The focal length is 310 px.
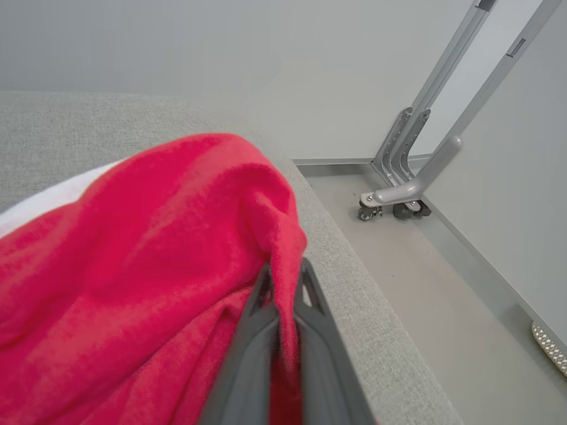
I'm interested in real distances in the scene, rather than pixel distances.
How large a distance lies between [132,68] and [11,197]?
0.424 meters

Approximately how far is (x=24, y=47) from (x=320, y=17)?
1.467 ft

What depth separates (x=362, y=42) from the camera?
0.592 metres

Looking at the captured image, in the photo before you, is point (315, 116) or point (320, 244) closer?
point (320, 244)

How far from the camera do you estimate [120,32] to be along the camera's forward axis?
46.6 centimetres

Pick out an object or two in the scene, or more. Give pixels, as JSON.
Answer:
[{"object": "red garment", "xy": [100, 272]}]

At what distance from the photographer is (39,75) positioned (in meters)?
0.468

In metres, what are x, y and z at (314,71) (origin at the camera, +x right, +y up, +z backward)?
(0.058, 0.264, -0.605)

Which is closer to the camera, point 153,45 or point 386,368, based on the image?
point 386,368

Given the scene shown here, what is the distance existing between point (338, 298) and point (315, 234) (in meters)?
0.047

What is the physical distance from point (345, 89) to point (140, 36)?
14.95 inches

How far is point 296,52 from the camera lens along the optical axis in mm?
569

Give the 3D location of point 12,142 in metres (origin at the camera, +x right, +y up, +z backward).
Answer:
(-0.160, 0.041, -0.182)

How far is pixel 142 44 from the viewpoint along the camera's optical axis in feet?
1.595

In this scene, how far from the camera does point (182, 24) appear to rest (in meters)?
0.485

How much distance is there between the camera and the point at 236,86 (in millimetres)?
580

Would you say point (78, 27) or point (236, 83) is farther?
point (236, 83)

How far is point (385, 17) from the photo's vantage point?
56.9 centimetres
